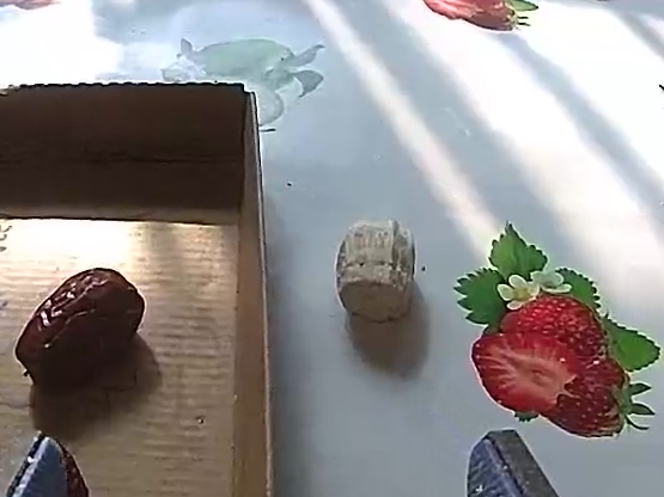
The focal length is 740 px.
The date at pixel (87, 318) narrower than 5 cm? yes
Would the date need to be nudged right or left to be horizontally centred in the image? right
